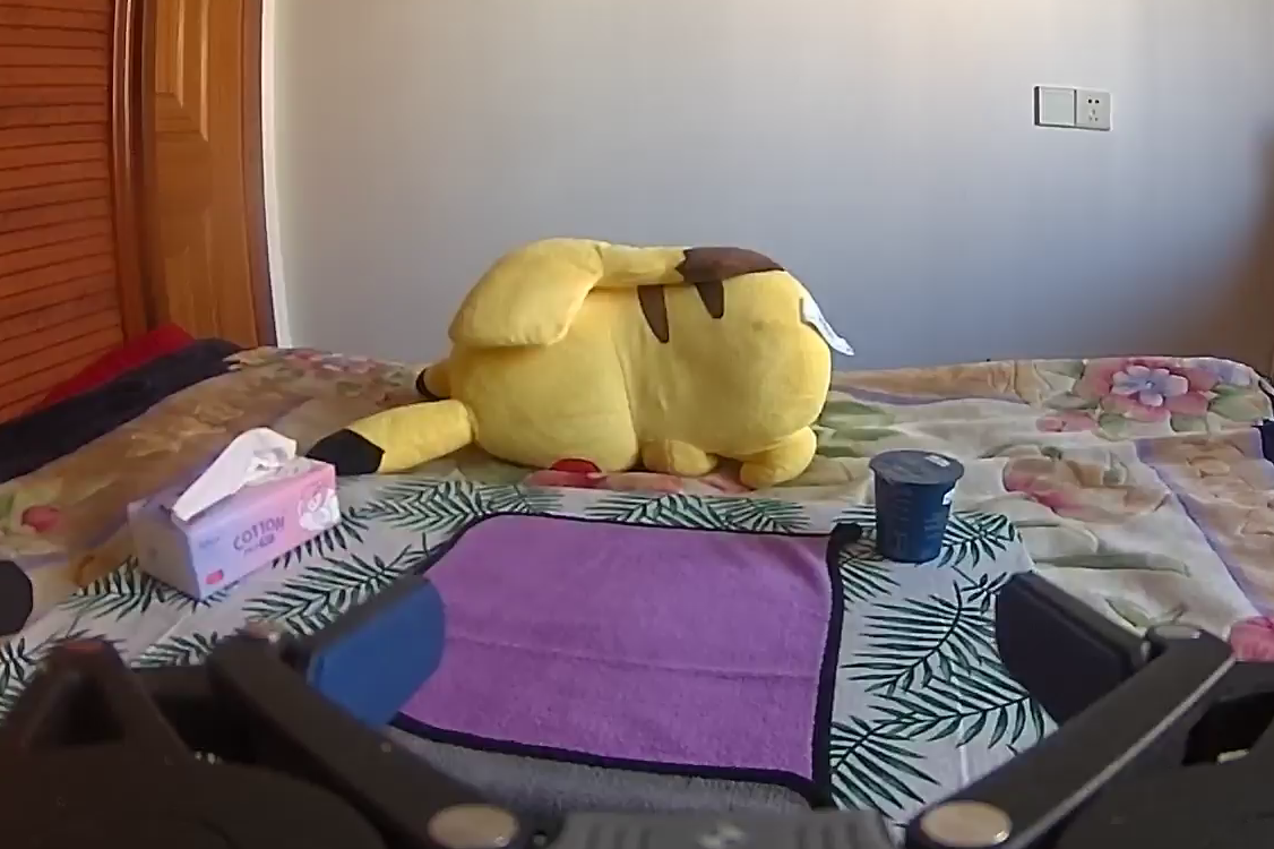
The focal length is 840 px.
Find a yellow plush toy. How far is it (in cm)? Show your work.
Position in the image: (672, 360)
Opposite edges: (579, 458), (586, 240)
Span in pixels = sqrt((586 - 579)^2 + (458 - 240)^2) = 218 px
True span: about 21.5 cm
Distance = focal length * true span / span in pixels = 840 * 21.5 / 218 = 82.8 cm
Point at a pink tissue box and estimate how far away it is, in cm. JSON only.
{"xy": [200, 554], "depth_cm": 48.1}
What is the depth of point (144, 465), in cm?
69.3
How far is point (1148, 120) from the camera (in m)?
1.575
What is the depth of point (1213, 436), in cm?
83.8
